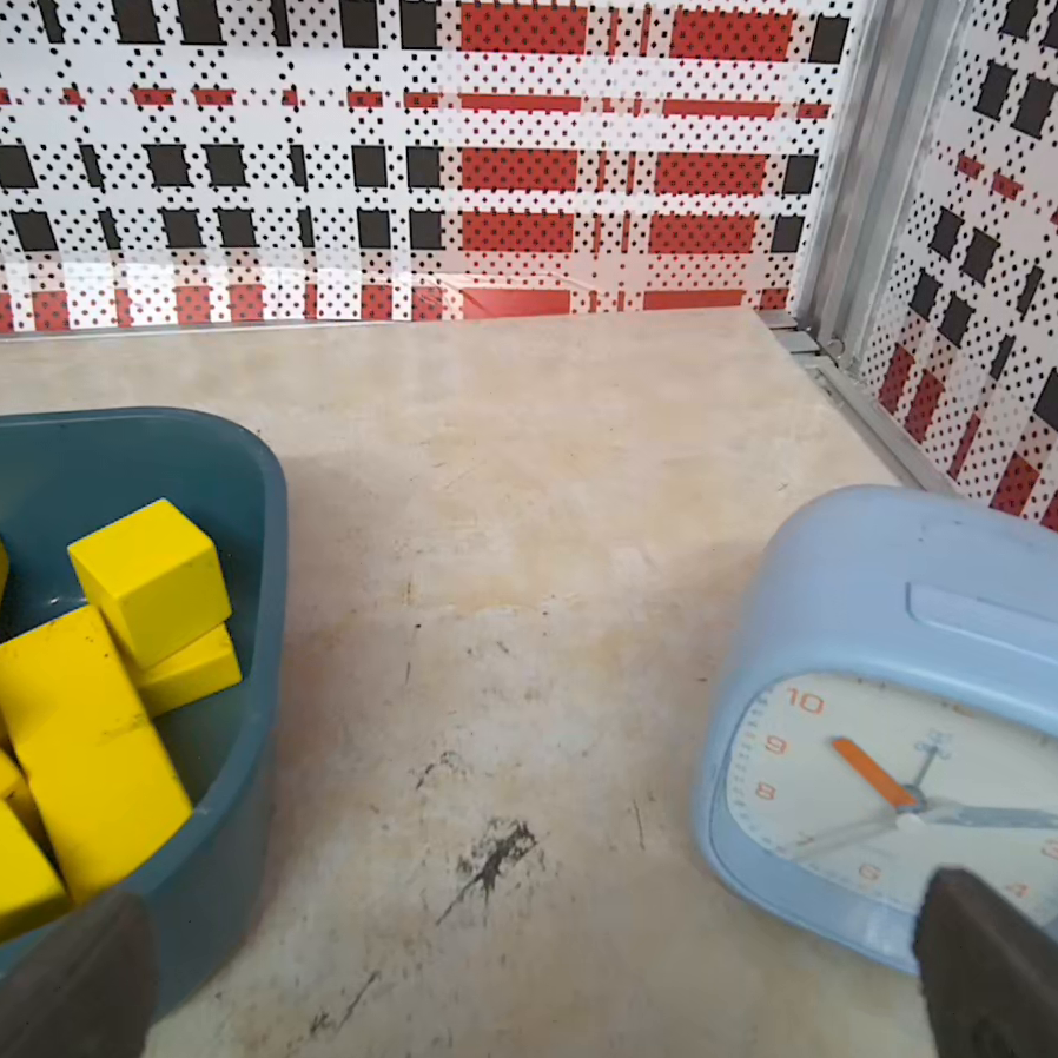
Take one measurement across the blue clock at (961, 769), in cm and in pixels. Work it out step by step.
Physical span ≈ 10.4 cm
Edge pixels: (894, 968), (1043, 528)
Span in the image = √((1043 − 894)² + (968 − 528)²) = 465 px
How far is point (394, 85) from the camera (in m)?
0.435
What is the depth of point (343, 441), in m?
0.365
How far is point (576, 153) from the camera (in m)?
0.467
